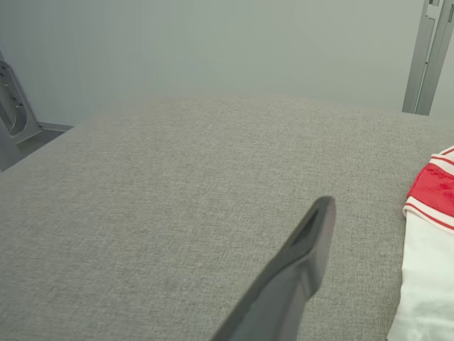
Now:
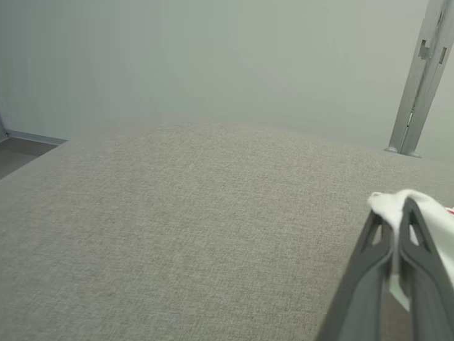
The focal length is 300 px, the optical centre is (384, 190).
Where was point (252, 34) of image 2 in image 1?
[258, 7]
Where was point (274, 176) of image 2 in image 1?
[288, 132]
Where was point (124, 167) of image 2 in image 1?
[147, 130]
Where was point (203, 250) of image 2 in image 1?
[226, 195]
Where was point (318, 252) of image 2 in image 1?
[333, 194]
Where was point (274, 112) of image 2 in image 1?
[286, 85]
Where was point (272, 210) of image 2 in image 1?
[287, 160]
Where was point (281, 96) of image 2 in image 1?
[291, 69]
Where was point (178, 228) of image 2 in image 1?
[201, 177]
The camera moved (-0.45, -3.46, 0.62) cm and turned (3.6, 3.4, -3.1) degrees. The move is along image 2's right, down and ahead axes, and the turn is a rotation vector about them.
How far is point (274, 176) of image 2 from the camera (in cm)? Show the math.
Same point in image 1: (288, 132)
Lens distortion: small
With the camera's turn undone = (288, 132) rotated by (-3.6, -3.4, 3.1) degrees = (272, 145)
Shift in y = 145 - 176 = -31 px
Pixels from centre = 145 - 190 = -45 px
Depth = (focal length * move down - pixels from centre * move ahead) / shift = (300 * (-3.46) - (-45) * 0.62) / (-31) = (-1038 - (-27.9)) / (-31) = -1010.1 / (-31) = 32.6 cm
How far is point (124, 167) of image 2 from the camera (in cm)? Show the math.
Same point in image 1: (147, 130)
Lens distortion: too large to triangulate
Depth by eye ≈ 28.5 cm
